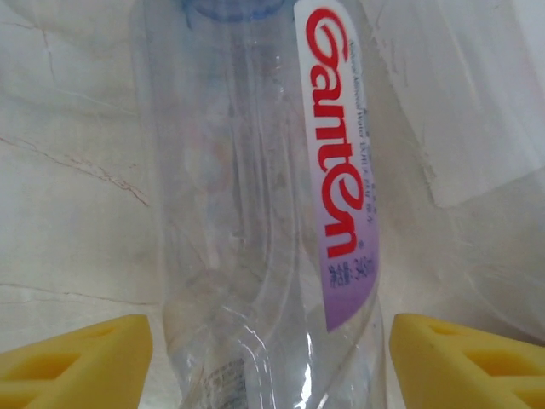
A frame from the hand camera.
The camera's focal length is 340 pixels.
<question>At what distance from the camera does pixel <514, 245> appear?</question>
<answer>approx. 0.122 m</answer>
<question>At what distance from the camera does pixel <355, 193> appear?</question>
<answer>approx. 0.065 m</answer>
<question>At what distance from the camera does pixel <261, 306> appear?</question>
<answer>approx. 0.113 m</answer>
